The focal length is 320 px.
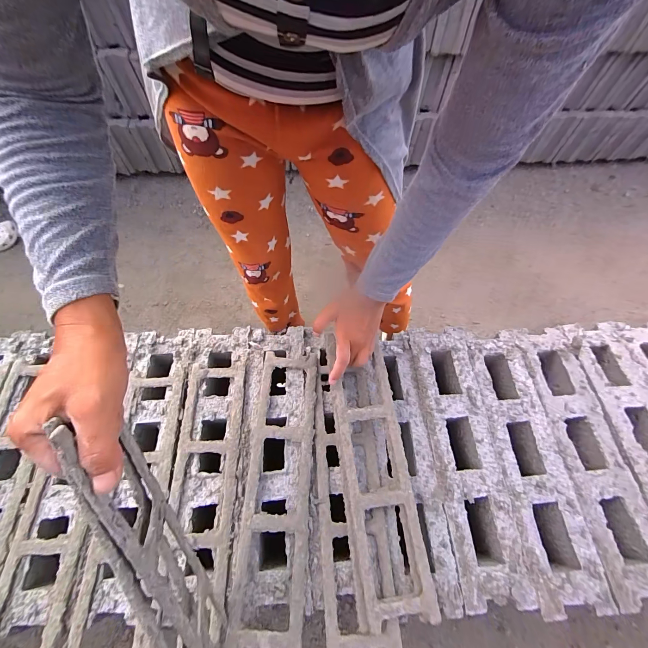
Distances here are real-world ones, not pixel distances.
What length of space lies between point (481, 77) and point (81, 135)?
331mm

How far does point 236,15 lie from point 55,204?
195 millimetres

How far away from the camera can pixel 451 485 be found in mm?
477

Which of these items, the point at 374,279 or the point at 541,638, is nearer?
the point at 374,279

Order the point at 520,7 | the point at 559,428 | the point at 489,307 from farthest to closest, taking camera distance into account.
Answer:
the point at 489,307 > the point at 559,428 > the point at 520,7

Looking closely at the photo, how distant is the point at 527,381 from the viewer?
551 millimetres

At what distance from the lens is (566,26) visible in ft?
0.668

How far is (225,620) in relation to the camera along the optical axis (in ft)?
1.253

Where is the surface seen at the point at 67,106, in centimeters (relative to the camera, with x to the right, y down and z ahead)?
(-20.9, -17.8, 25.8)

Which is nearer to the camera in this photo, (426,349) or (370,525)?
(370,525)

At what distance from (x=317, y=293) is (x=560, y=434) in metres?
0.919

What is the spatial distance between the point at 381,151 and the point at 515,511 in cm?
55.7

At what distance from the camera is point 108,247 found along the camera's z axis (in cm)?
27.2

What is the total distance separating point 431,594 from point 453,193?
0.476 metres

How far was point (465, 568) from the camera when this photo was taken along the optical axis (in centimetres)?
43.3

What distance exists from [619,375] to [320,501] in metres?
0.560

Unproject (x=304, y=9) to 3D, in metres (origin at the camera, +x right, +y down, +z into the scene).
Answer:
(-0.014, -0.211, 0.213)

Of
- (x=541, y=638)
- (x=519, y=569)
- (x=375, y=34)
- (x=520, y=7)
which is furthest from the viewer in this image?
(x=541, y=638)

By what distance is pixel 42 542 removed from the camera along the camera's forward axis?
417 millimetres

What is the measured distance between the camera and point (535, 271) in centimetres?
129.0

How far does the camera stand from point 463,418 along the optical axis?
540 mm

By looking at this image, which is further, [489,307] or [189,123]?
[489,307]

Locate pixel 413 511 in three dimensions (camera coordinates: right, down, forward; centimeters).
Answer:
(11.9, 25.1, 43.5)
